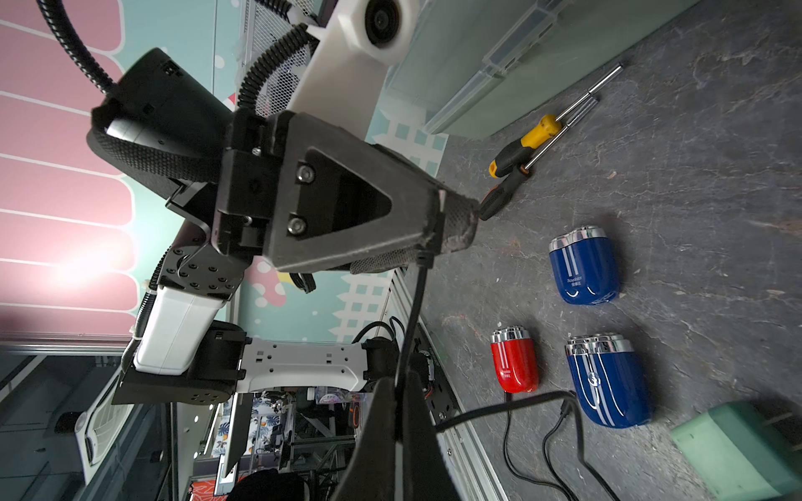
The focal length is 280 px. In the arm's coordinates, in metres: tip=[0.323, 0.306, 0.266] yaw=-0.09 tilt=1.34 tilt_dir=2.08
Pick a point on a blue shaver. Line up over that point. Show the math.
Blue shaver: at (602, 359)
Spot straight below the gripper: (760, 404)
Error right in the image ≈ -0.070 m
Error up in the image ≈ 0.031 m
Image right, in the arm's axes = (cos(yaw), sin(yaw)) = (cos(-0.09), sin(-0.09)) = (0.996, -0.090)
Image up, in the arm's axes = (-sin(yaw), cos(yaw)) = (0.090, 0.996)
Move = error right × image right + error up × image up = -0.070 × (0.996, -0.090) + 0.031 × (0.090, 0.996) = (-0.067, 0.037) m
Target = tip + move = (0.323, 0.306) + (-0.067, 0.037) = (0.256, 0.343) m
Length of the move = √((-0.067)² + 0.037²) = 0.077 m
Already lined up (within 0.02 m)? 0.077 ≥ 0.02, so no
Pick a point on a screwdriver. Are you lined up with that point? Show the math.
Screwdriver: at (519, 150)
Spot straight below the gripper: (760, 404)
Error right in the image ≈ -0.100 m
Error up in the image ≈ 0.281 m
Image right, in the arm's axes = (cos(yaw), sin(yaw)) = (cos(-0.09), sin(-0.09)) = (0.996, -0.090)
Image up, in the arm's axes = (-sin(yaw), cos(yaw)) = (0.090, 0.996)
Move = error right × image right + error up × image up = -0.100 × (0.996, -0.090) + 0.281 × (0.090, 0.996) = (-0.074, 0.289) m
Target = tip + move = (0.323, 0.306) + (-0.074, 0.289) = (0.249, 0.595) m
Length of the move = √((-0.074)² + 0.289²) = 0.298 m
Lined up (within 0.02 m)? 0.298 ≥ 0.02, so no
